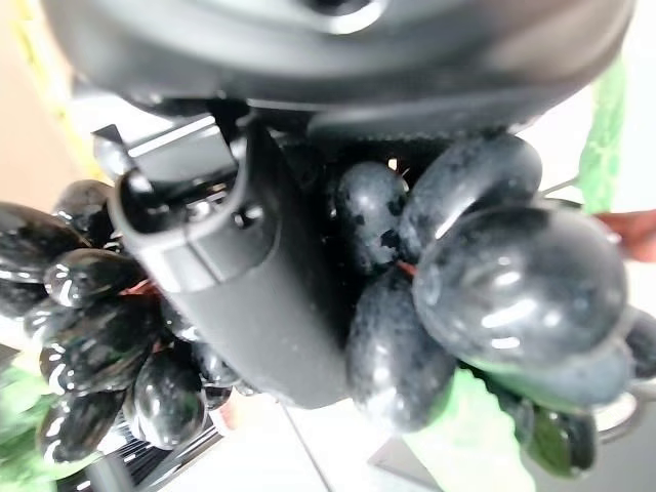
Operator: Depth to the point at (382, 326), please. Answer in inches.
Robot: 2.5 inches.
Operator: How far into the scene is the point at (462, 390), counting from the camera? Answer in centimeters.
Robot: 6.7 centimeters.
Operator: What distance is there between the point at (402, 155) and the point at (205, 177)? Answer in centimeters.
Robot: 4.8 centimeters.
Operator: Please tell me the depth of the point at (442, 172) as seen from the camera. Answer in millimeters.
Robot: 61 millimeters.
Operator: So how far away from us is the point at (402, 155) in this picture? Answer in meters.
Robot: 0.077 meters.
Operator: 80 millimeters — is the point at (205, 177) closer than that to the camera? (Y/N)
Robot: Y.
